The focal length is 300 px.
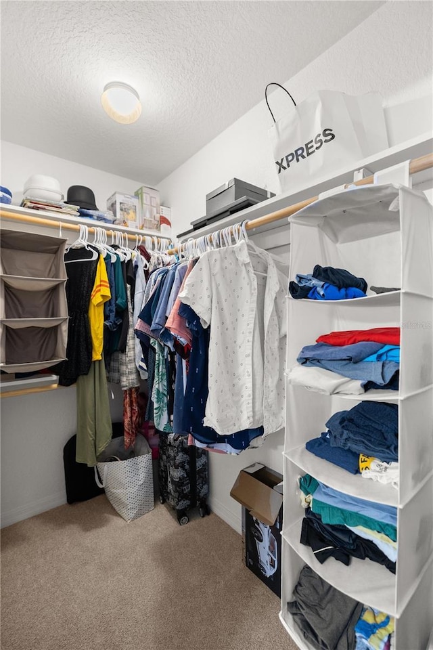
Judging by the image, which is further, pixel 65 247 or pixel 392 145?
pixel 65 247

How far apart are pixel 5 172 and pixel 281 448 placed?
8.23ft

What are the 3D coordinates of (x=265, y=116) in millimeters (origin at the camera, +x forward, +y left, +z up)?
(1742, -284, 1207)

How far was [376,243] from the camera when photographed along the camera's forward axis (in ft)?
3.77

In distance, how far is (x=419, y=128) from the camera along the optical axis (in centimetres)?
115

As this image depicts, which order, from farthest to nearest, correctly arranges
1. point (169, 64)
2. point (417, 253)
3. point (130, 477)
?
point (130, 477)
point (169, 64)
point (417, 253)

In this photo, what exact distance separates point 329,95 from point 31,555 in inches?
106

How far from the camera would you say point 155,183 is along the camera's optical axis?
275cm

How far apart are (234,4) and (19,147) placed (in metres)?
1.71

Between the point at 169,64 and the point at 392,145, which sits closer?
the point at 392,145

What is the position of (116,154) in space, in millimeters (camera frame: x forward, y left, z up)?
(2260, 754, 1277)

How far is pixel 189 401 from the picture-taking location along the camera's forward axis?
51.1 inches

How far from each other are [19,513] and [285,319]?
218cm

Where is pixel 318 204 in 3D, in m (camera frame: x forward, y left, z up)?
(1.03, -0.35, 0.41)

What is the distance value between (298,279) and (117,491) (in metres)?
1.84

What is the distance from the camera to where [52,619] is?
1355mm

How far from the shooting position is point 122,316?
1811 mm

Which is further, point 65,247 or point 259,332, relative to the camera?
point 65,247

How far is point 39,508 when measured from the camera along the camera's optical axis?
2092 millimetres

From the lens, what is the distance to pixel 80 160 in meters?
2.32

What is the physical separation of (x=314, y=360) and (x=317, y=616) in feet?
2.82

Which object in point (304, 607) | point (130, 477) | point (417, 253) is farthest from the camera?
point (130, 477)

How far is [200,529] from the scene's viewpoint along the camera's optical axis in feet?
6.28
